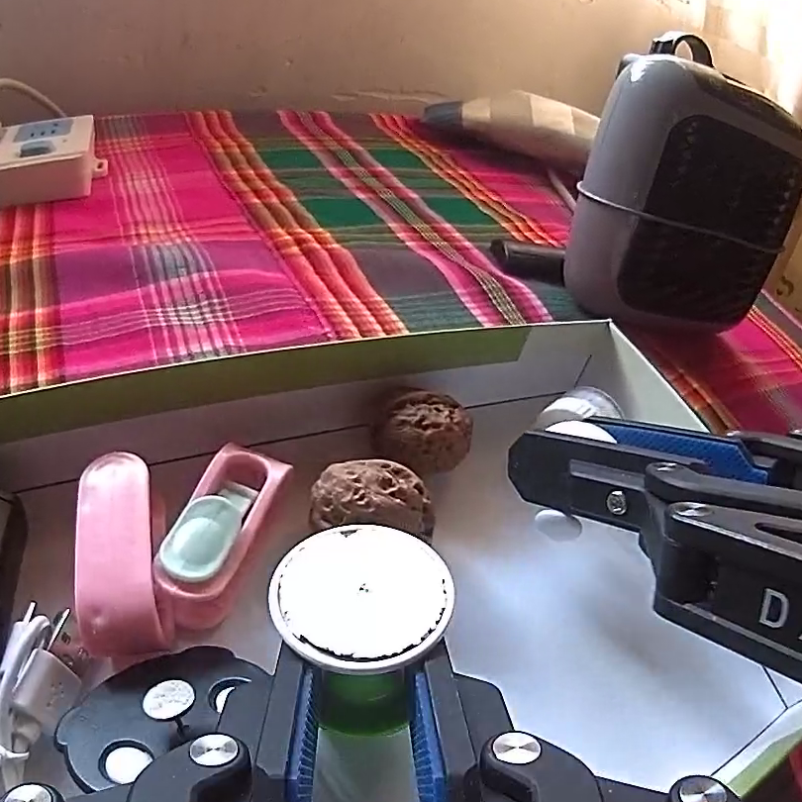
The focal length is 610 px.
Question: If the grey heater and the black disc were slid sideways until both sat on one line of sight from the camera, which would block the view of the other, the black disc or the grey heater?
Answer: the black disc

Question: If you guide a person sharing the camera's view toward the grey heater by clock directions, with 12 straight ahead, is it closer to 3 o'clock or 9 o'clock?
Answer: 3 o'clock

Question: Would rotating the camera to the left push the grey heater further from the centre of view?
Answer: yes

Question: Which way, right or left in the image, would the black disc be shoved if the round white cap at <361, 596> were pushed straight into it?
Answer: left

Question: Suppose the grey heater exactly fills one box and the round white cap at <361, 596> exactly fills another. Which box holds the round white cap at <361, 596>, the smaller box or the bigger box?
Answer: the smaller box

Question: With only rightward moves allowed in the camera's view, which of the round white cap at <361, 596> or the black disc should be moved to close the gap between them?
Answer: the black disc

